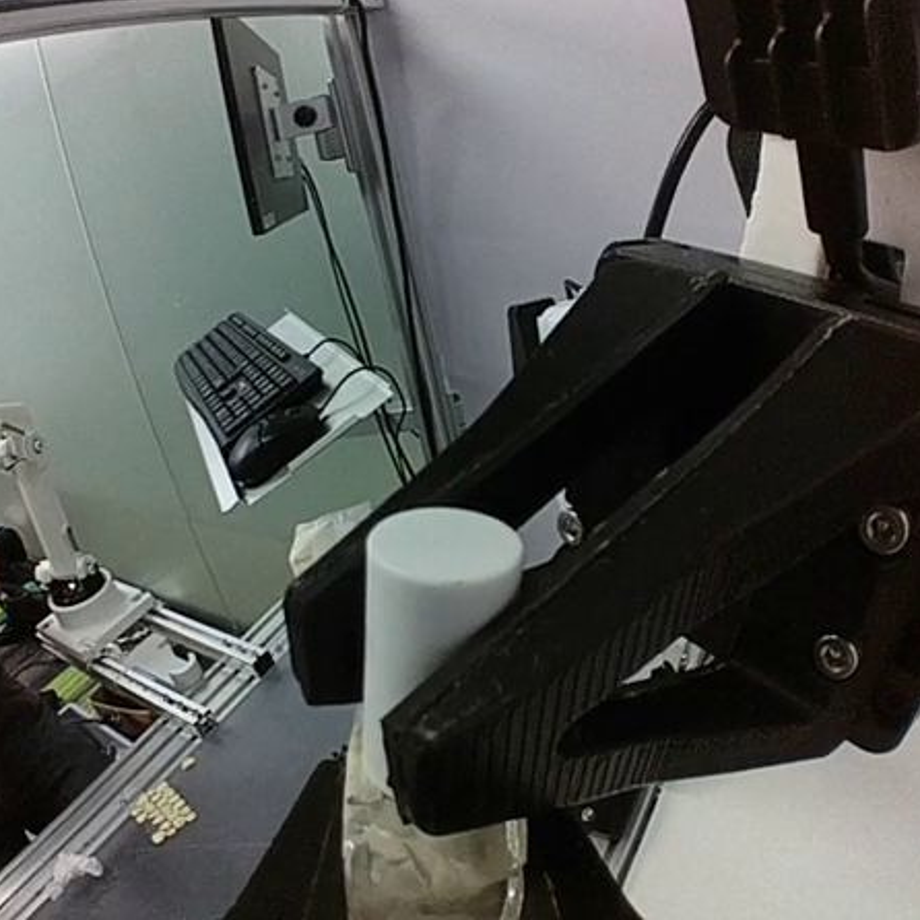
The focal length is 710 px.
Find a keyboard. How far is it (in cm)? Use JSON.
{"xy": [240, 374], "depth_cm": 85.6}
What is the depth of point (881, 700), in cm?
9.1
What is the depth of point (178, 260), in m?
1.42
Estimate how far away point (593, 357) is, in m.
0.09
